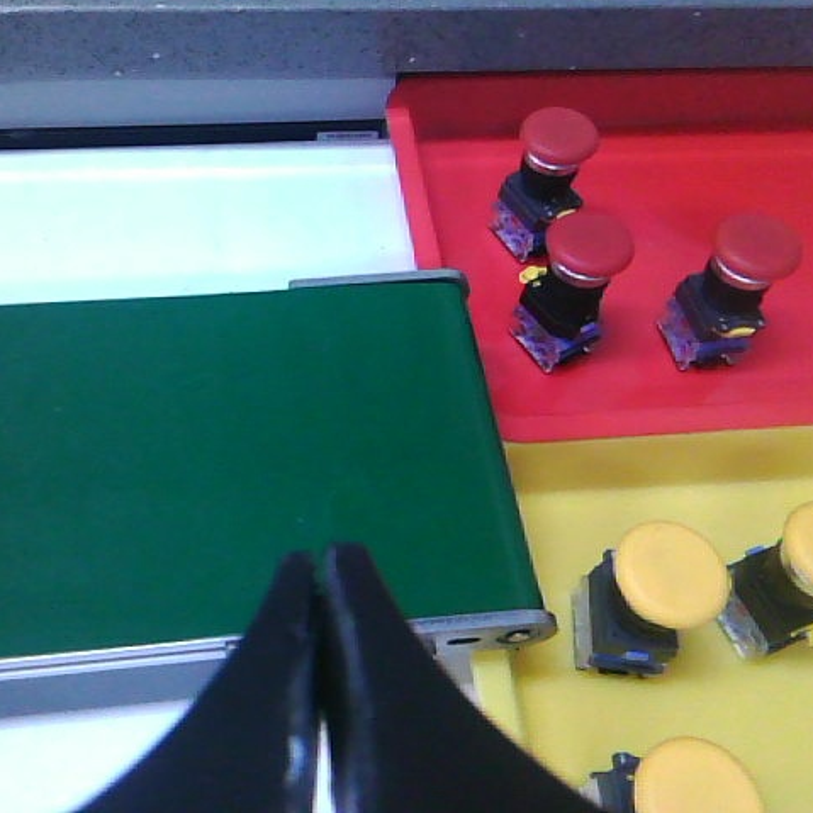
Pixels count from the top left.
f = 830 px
Using top-left origin pixel coordinates, which of the yellow-capped button located at (671, 574) or the red button located at (557, 134) has the minimum vertical coordinate?
the red button
Suppose a check flags an error unless the yellow-capped button located at (671, 574) sits right of the gripper from the camera's view. Would the check pass?
yes
Suppose the planner mirrors the frame horizontally. Which side, left or right, holds the yellow-capped button located at (671, 574)?
left
Was the camera aimed too far right to have the red button located at (557, 134) centred?
no
